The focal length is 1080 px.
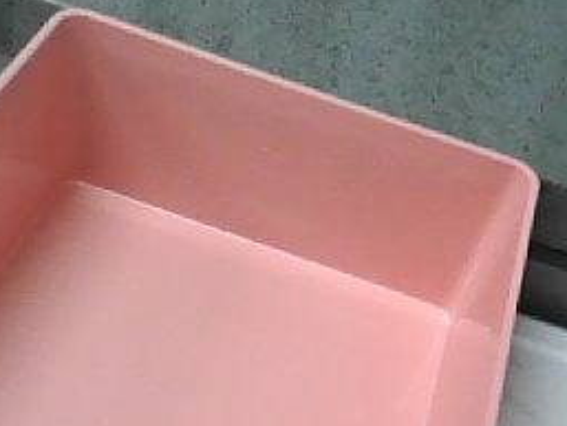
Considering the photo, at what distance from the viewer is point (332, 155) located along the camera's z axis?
527mm

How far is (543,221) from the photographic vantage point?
1.761 feet

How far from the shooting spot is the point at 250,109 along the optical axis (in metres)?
0.522

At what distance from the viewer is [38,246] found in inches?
21.21

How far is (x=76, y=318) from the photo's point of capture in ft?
1.679

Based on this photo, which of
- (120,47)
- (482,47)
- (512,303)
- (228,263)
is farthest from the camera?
(482,47)

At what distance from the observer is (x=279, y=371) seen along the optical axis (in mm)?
514

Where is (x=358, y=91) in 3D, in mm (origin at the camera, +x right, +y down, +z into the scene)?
(37, -60, 540)

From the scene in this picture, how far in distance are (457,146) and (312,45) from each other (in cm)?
10.0

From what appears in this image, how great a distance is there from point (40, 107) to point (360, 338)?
7.47 inches

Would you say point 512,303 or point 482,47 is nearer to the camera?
point 512,303

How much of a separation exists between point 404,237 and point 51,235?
17.6 cm

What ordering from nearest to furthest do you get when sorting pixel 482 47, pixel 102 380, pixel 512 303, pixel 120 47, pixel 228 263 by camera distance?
pixel 512 303 < pixel 102 380 < pixel 120 47 < pixel 228 263 < pixel 482 47

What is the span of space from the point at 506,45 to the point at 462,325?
170mm

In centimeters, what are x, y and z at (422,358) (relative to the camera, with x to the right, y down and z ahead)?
(7.0, 7.3, 54.1)

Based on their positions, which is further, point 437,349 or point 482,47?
point 482,47

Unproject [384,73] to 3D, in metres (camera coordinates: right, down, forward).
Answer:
(0.052, -0.071, 0.557)

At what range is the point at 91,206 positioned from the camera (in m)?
0.568

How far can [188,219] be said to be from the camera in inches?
22.64

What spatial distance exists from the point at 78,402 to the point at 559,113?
28.4 cm

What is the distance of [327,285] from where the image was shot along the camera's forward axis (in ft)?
1.849

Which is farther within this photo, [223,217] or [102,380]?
[223,217]

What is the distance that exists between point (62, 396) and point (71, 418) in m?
0.012
